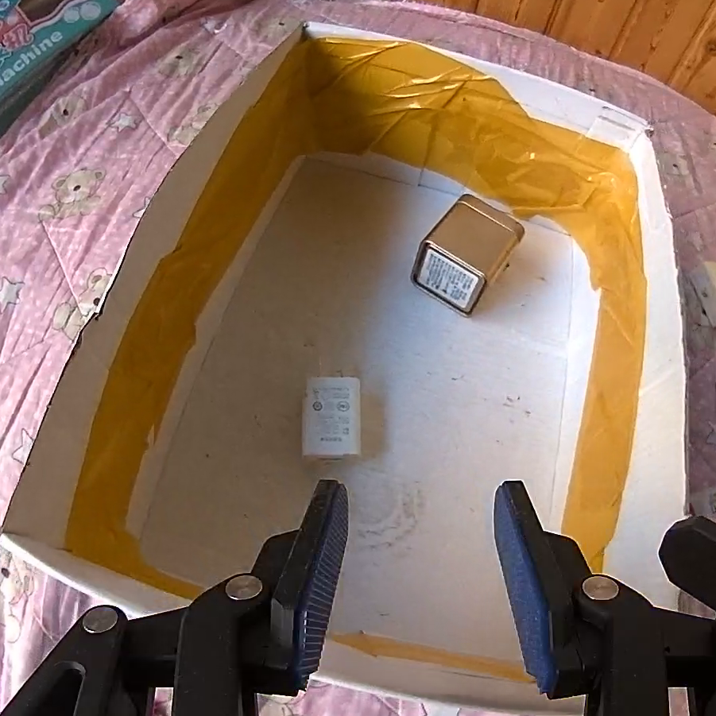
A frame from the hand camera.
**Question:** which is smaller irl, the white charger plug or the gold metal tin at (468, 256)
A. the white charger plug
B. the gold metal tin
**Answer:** A.

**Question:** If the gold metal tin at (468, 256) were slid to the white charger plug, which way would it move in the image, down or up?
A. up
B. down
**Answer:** B.

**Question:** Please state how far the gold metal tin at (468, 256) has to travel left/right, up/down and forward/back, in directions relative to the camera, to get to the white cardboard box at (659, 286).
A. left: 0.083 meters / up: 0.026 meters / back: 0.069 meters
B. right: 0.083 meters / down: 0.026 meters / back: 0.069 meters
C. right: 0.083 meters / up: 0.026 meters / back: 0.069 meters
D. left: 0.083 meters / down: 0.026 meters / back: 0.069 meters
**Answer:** B.

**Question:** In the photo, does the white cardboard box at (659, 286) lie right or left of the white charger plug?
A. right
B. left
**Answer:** A.

